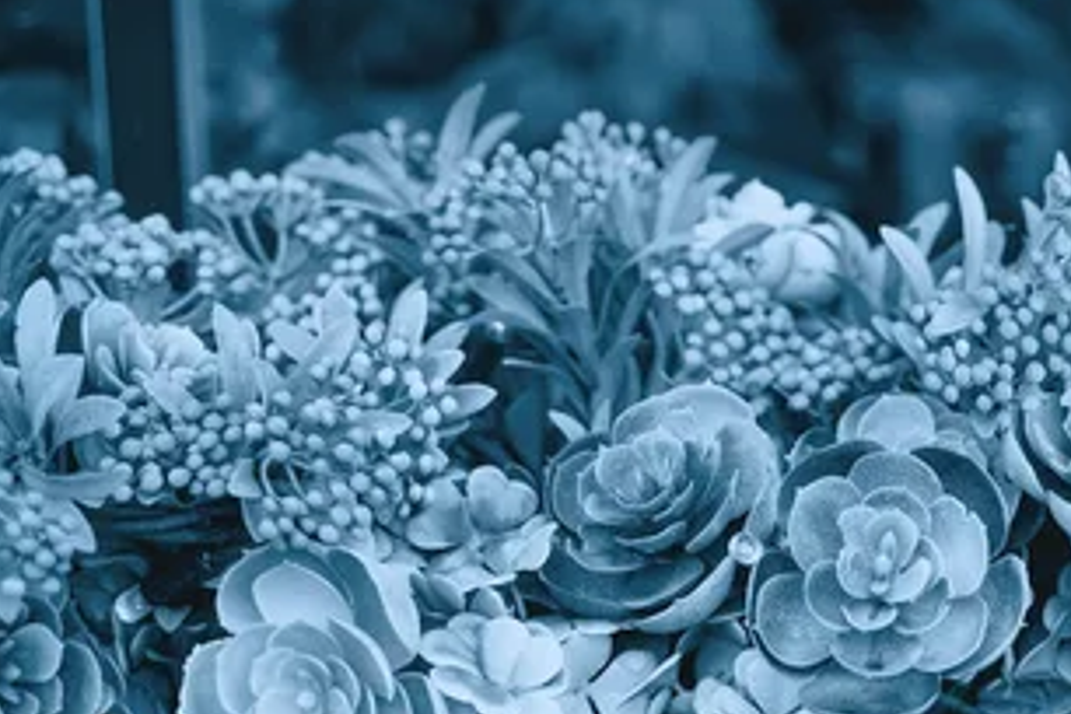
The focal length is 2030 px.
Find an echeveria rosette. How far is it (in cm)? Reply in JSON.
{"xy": [887, 572], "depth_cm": 62.3}
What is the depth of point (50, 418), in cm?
62.2
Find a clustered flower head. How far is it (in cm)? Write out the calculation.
Pixel: (306, 425)
Edges: (113, 449), (491, 397)
Size in pixels = √((491 − 113)² + (449 − 397)²) = 382 px
Real size ≈ 11.9 cm
Depth = focal length × real size / size in pixels = 2030 × 11.9 / 382 = 63.2 cm
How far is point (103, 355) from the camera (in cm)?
65.0
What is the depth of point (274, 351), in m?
0.654
